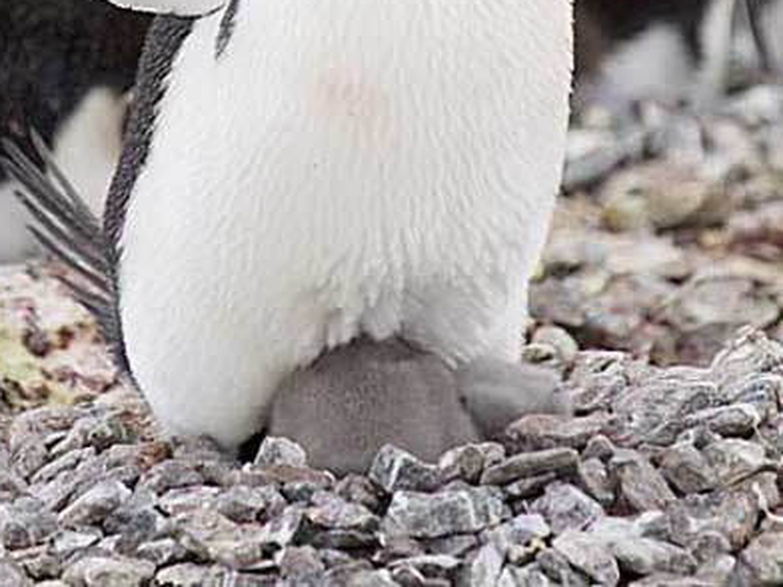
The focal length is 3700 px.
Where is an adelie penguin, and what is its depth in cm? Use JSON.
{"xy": [314, 0], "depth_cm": 209.5}
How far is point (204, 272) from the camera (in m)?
2.153
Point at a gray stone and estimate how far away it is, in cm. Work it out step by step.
Position in the image: (444, 512)
Opposite edges: (388, 516), (504, 506)
Apparent size = sqrt((504 - 388)^2 + (516 - 506)^2) = 116 px
Physical size ≈ 6.4 cm
Depth = focal length * physical size / apparent size = 3700 * 6.4 / 116 = 204.1 cm
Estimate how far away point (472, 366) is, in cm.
221.4
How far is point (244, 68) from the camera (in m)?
2.123
